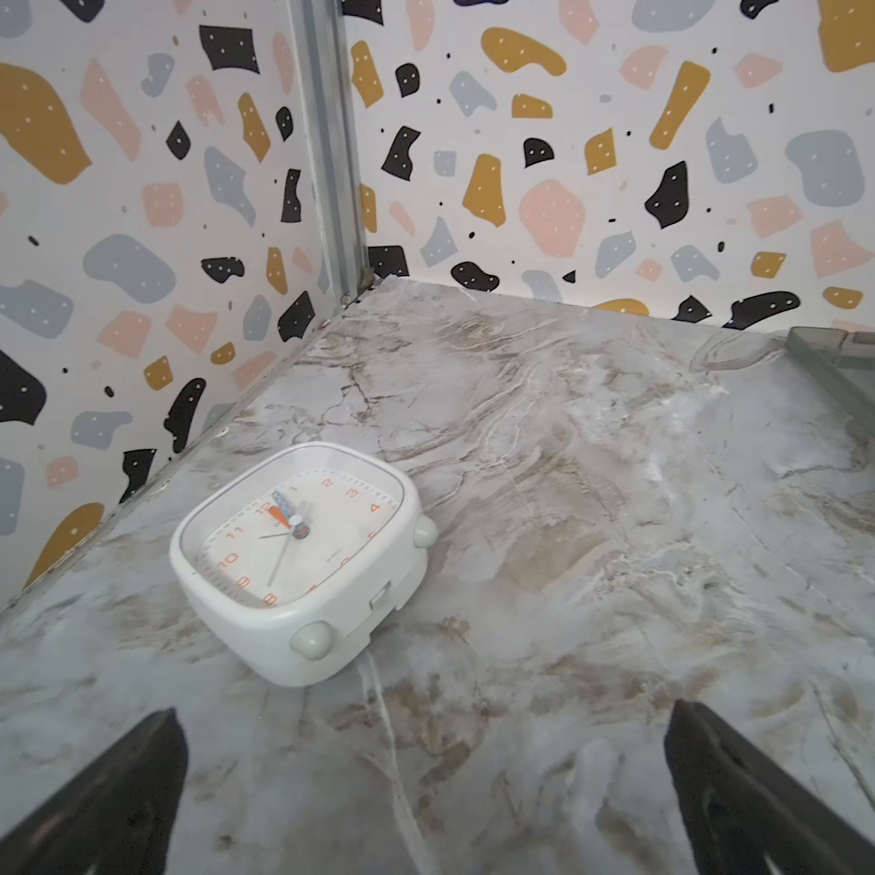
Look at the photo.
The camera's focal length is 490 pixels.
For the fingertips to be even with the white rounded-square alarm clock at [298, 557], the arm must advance 10.1 cm.
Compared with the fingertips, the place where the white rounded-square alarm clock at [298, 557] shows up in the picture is higher.
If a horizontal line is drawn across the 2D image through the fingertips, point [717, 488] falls above it.
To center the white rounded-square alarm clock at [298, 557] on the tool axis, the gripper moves 5.1 cm to the left and 3.5 cm down.
